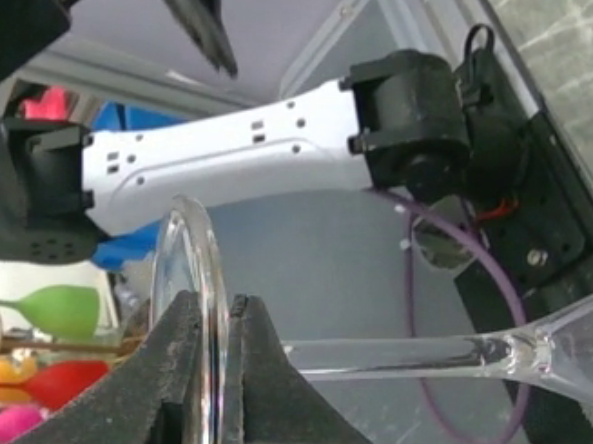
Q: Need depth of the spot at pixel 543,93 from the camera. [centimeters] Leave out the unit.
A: 59.5
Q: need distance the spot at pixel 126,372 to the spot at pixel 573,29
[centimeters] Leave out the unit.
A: 55.4
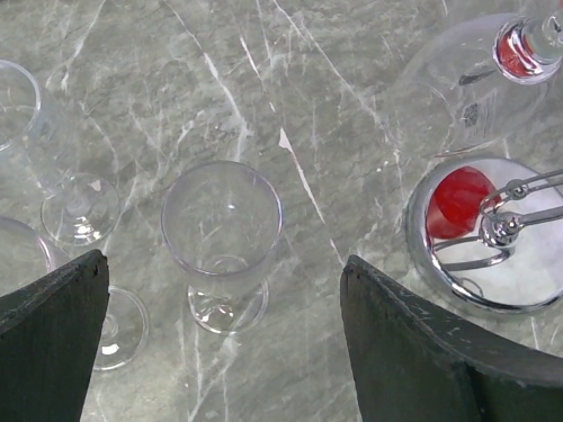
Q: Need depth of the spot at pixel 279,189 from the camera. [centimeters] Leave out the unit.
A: 44.6
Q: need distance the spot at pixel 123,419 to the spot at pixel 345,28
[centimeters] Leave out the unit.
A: 42.2
